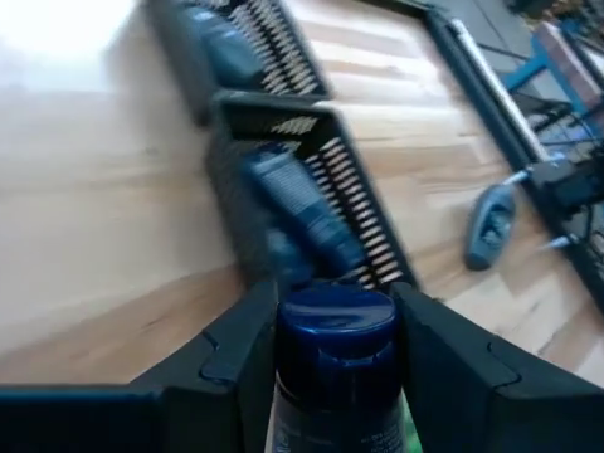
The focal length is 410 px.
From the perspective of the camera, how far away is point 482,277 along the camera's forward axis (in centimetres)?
46.6

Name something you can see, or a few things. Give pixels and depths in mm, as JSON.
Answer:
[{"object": "dark blue cap", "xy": [337, 332], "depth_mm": 82}, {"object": "blue-grey tube", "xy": [297, 214], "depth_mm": 258}]

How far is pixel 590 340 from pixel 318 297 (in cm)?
63.4

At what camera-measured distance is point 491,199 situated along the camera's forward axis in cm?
46.7

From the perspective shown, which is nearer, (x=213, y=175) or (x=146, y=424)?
(x=146, y=424)

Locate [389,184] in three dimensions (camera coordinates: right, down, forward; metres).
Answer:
(0.091, -0.044, 0.430)

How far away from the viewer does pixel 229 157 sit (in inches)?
9.67

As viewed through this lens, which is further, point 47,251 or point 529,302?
point 529,302

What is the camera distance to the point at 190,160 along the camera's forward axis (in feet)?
0.954

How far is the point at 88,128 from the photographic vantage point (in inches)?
10.05

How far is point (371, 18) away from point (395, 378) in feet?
1.955

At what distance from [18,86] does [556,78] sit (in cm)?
179.7

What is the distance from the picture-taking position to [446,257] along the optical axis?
43.8 centimetres

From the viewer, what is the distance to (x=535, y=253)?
0.579 metres

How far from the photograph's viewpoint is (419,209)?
0.446 metres

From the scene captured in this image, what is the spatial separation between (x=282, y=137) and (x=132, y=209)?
0.418ft

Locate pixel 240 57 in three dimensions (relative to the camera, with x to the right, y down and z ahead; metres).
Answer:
(-0.046, -0.128, 0.308)

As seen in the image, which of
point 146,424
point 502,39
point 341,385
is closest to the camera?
point 146,424
